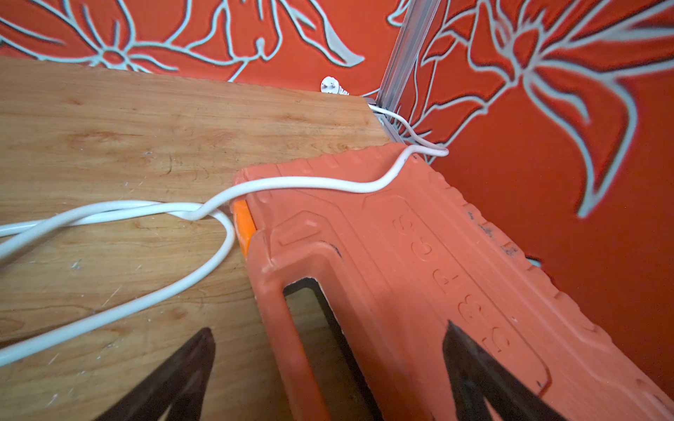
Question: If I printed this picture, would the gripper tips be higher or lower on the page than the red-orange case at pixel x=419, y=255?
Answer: Lower

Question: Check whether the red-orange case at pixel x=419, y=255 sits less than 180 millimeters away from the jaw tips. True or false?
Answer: True

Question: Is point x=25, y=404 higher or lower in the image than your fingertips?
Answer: Lower

